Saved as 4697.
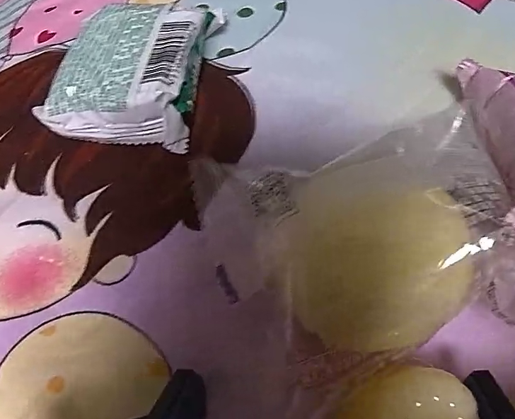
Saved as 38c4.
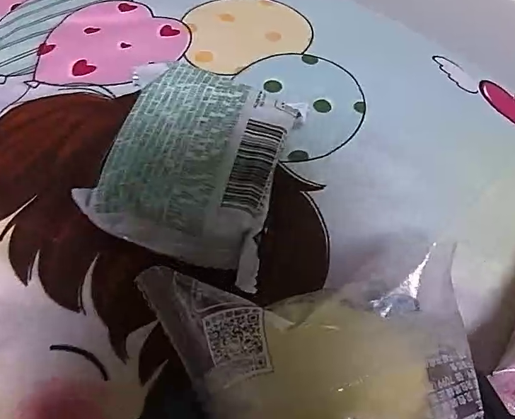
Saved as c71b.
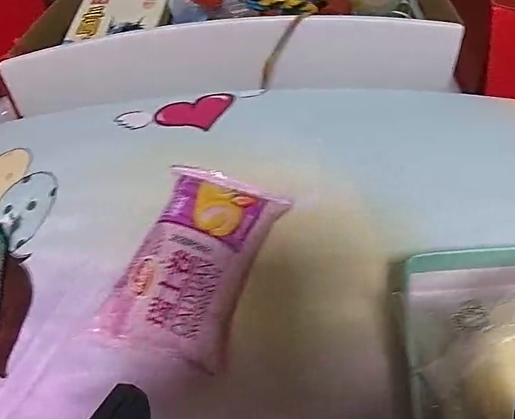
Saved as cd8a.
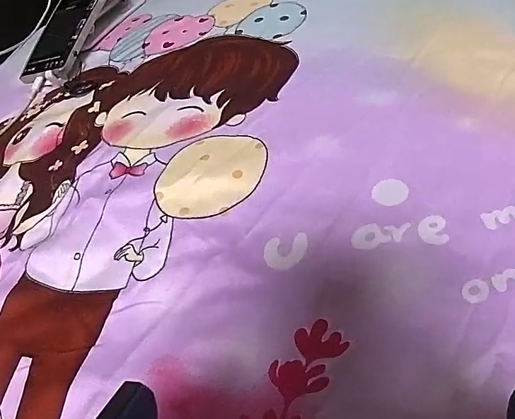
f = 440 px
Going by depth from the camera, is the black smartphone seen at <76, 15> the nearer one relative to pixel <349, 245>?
No.

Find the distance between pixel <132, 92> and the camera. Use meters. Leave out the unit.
0.322

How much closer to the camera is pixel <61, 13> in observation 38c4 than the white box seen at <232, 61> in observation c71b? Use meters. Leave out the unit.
0.156

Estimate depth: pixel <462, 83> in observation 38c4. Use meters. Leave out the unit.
0.214

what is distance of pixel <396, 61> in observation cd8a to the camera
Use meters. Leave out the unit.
0.291

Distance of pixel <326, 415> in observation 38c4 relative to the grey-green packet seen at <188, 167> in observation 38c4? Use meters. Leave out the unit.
0.078

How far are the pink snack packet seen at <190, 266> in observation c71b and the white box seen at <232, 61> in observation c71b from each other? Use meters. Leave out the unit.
0.208

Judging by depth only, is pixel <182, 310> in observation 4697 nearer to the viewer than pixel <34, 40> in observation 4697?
Yes.

